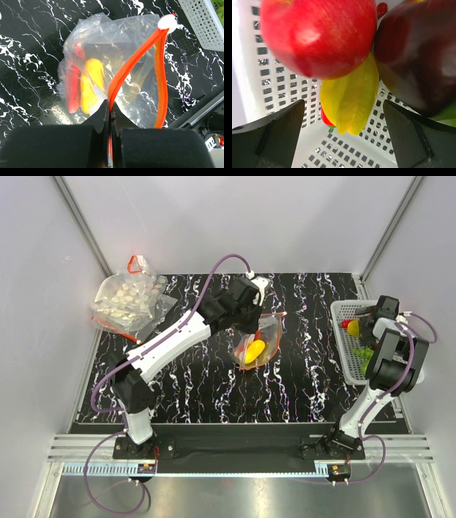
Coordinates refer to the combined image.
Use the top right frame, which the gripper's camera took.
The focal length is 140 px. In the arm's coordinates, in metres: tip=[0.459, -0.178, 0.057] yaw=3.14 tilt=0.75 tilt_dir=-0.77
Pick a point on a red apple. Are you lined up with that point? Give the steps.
Red apple: pixel (320, 35)
Going straight down, the gripper lands at: (343, 103)
Error right in the image ≈ 0.013 m (as if seen from straight overhead; perspective puts the point's pixel left of the landing spot)
Error up in the image ≈ 0.071 m
Image right, in the arm's axes = (cos(yaw), sin(yaw)) = (cos(3.14), sin(3.14)) = (-1.000, 0.002)
Image up, in the arm's axes = (-sin(yaw), cos(yaw)) = (-0.002, -1.000)
Move = error right × image right + error up × image up = 0.013 × (-1.000, 0.002) + 0.071 × (-0.002, -1.000) = (-0.013, -0.071) m
Goal = tip + move = (0.459, -0.178) + (-0.013, -0.071) = (0.446, -0.249) m
Distance to move = √((-0.013)² + (-0.071)²) = 0.072 m
Lined up (within 0.02 m)? 0.072 ≥ 0.02, so no
